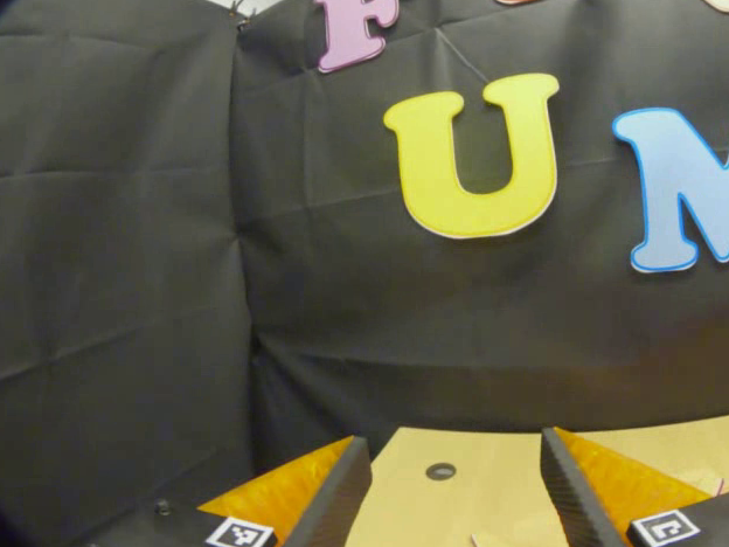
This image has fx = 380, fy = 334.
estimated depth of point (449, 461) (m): 0.65
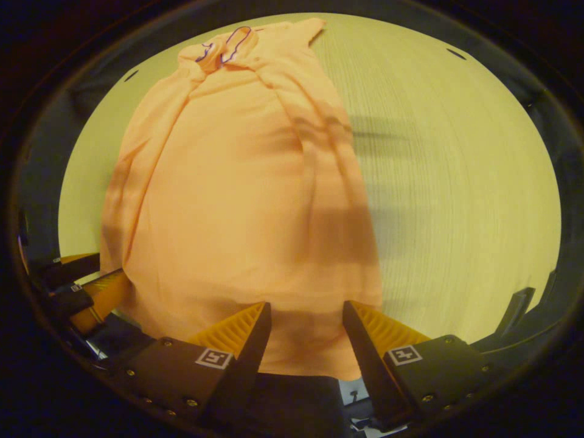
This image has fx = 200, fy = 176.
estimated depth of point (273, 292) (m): 0.13
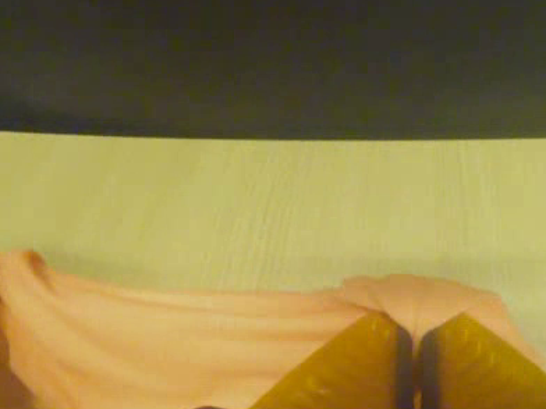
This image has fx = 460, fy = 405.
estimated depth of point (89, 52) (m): 0.35
